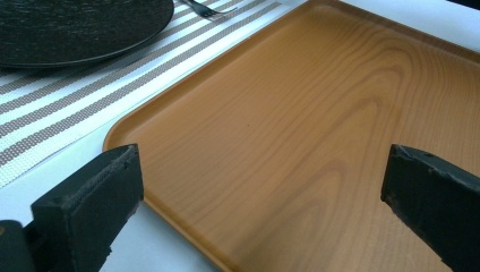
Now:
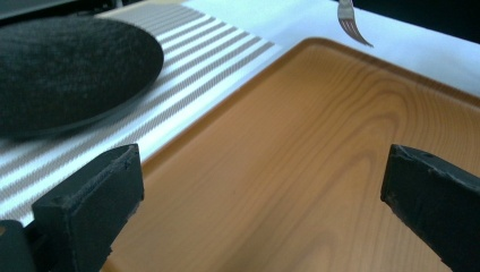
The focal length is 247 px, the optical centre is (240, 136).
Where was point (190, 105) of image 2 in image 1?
[201, 53]
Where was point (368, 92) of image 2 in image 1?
[374, 48]
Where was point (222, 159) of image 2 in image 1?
[235, 98]
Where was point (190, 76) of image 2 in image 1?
[200, 28]
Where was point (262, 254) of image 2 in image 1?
[276, 176]
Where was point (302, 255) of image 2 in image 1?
[314, 178]
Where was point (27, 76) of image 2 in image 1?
[36, 19]
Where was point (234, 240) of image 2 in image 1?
[250, 164]
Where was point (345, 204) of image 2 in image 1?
[354, 139]
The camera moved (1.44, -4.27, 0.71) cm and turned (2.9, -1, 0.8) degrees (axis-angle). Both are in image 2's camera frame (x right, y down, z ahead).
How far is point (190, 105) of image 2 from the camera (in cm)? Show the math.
Same point in image 1: (201, 53)
Lens distortion: small
Without the rotation = (201, 53) rotated by (-2.9, 1, -0.8) degrees = (205, 67)
Parallax in y = 67 - 105 = -38 px
Pixels from centre = 67 - 136 = -69 px
Depth = (focal length * move down - pixels from centre * move ahead) / parallax = (247 * (-4.27) - (-69) * 0.71) / (-38) = (-1054.69 - (-48.99)) / (-38) = -1005.7 / (-38) = 26.5 cm
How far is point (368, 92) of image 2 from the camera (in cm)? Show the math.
Same point in image 1: (374, 48)
Lens distortion: small
Without the rotation = (374, 48) rotated by (-2.9, 1, -0.8) degrees = (376, 59)
Parallax in y = 59 - 92 = -33 px
Pixels from centre = 59 - 136 = -77 px
Depth = (focal length * move down - pixels from centre * move ahead) / parallax = (247 * (-4.27) - (-77) * 0.71) / (-33) = (-1054.69 - (-54.67)) / (-33) = -1000.02 / (-33) = 30.3 cm
